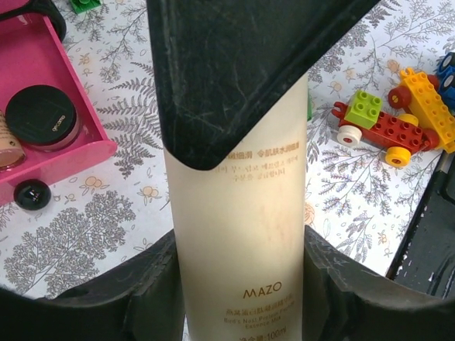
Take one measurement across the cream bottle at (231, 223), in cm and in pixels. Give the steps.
True size ≈ 3.9 cm
Endpoints: (173, 222), (303, 225)
Size in the image = √((303 − 173)² + (225 − 222)²) = 130 px
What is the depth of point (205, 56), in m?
0.066
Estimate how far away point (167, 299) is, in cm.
8.8
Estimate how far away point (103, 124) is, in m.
0.371
